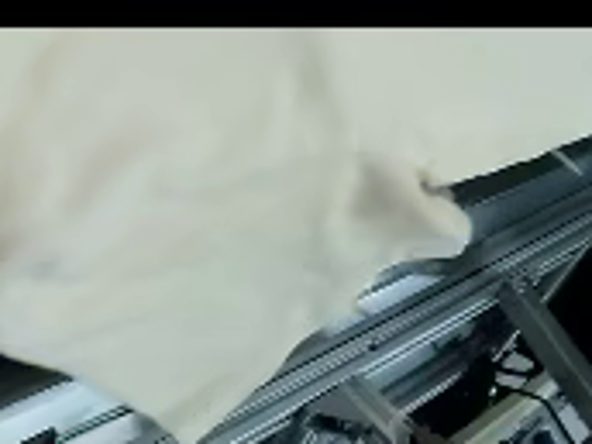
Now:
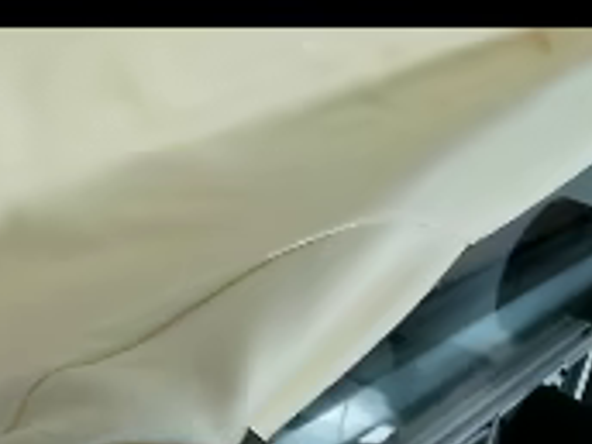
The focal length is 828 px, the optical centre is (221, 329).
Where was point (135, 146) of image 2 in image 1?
out of view
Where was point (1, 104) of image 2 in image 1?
out of view
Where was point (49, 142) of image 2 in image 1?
out of view
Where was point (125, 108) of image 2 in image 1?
out of view
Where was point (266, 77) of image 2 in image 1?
out of view
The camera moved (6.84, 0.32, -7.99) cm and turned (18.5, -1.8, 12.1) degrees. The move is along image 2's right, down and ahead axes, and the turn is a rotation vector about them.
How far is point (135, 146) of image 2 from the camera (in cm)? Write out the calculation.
Same point in image 1: out of view, so can't triangulate
Estimated depth ≈ 31.1 cm
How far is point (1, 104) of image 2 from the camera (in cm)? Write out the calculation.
Same point in image 1: out of view, so can't triangulate
Estimated depth ≈ 26.7 cm
